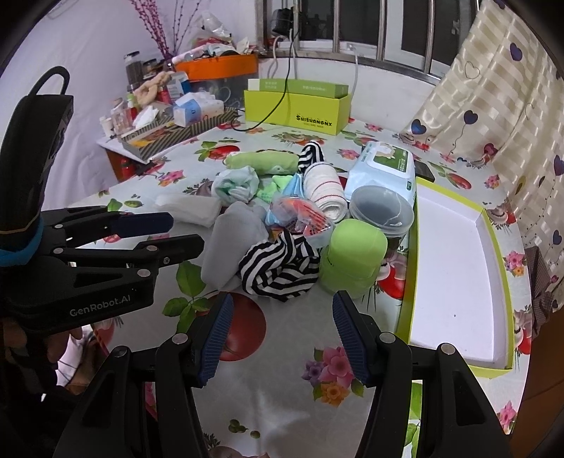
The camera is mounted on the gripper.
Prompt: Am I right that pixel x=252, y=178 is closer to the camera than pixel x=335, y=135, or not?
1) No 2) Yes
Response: 2

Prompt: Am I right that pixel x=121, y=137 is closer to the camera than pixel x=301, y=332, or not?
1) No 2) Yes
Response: 1

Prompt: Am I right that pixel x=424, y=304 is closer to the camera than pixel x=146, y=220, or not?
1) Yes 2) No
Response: 2

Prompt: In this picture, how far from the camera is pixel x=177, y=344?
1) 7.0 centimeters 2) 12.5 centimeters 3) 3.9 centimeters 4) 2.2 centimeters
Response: 1

